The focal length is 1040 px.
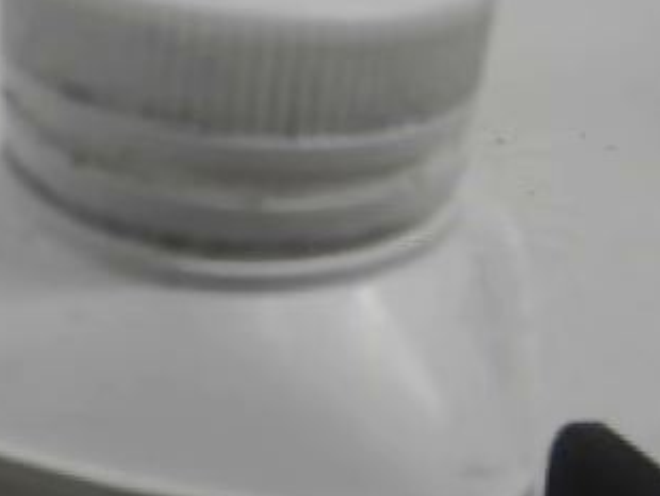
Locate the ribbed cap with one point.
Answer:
(243,7)

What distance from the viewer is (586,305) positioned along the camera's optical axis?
0.999ft

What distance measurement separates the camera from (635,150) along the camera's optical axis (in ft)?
1.263

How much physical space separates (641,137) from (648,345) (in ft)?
0.408

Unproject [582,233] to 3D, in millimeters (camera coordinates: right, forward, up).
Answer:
(77, 334, 5)

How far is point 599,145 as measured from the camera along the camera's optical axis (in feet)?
1.256

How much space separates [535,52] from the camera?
44.3 centimetres

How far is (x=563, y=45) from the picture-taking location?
45.1cm

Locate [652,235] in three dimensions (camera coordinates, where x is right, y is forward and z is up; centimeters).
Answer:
(10.0, 34.0, 0.4)

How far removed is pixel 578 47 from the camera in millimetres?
452

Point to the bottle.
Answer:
[192,445]

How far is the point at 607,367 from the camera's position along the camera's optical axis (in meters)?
0.283

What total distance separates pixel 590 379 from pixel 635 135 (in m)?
0.145

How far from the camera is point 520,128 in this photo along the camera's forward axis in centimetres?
38.4
